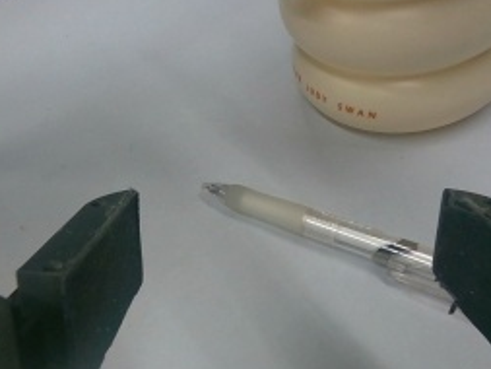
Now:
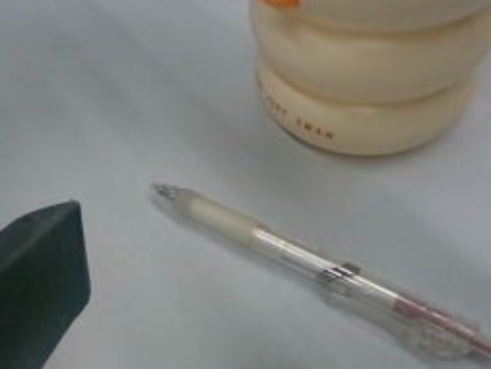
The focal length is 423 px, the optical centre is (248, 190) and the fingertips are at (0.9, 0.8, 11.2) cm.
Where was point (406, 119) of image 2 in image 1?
[451, 87]
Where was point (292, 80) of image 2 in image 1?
[327, 65]
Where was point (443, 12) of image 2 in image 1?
out of view
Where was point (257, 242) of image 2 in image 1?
[308, 228]
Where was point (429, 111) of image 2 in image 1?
[476, 76]
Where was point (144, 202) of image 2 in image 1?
[197, 202]
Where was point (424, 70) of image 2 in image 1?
[462, 32]
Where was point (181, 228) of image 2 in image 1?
[234, 222]
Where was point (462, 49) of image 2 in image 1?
out of view
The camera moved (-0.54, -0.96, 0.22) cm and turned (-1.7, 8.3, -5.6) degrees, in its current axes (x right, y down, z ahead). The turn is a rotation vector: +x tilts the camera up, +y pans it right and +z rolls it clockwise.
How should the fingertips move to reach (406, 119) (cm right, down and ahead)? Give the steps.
In image 1: (451, 87)
Lens distortion: small
Without the rotation = (451, 87) rotated by (1.7, -8.3, 5.6) degrees = (390, 96)
Parallax in y = 96 - 119 = -23 px
Pixels from centre = 96 - 190 = -94 px
Depth = (focal length × move down - pixels from centre × move ahead) / parallax = (423 × (-0.96) - (-94) × 0.22) / (-23) = (-406.08 - (-20.68)) / (-23) = -385.4 / (-23) = 16.8 cm
Right of the camera = (x - centre x) × depth / focal length = (406 - 248) × 16.8 / 423 = 6.3 cm
Down from the camera = (y - centre y) × depth / focal length = (119 - 190) × 16.8 / 423 = -2.8 cm
From the fingertips = (right, down, depth) - fingertips = (6.3, -2.8, 16.8) - (0.9, 0.8, 11.2) = (5.4, -3.6, 5.6) cm
Between the fingers? no
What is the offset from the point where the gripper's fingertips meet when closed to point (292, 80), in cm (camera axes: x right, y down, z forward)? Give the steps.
In image 1: (327, 65)
Lens distortion: small
Without the rotation = (327, 65) rotated by (1.7, -8.3, 5.6) degrees = (278, 59)
Parallax in y = 59 - 80 = -21 px
Pixels from centre = 59 - 190 = -131 px
Depth = (focal length × move down - pixels from centre × move ahead) / parallax = (423 × (-0.96) - (-131) × 0.22) / (-21) = (-406.08 - (-28.82)) / (-21) = -377.26 / (-21) = 18.0 cm
Right of the camera = (x - centre x) × depth / focal length = (292 - 248) × 18.0 / 423 = 1.9 cm
Down from the camera = (y - centre y) × depth / focal length = (80 - 190) × 18.0 / 423 = -4.7 cm
From the fingertips = (right, down, depth) - fingertips = (1.9, -4.7, 18.0) - (0.9, 0.8, 11.2) = (1.0, -5.5, 6.8) cm
Between the fingers? no
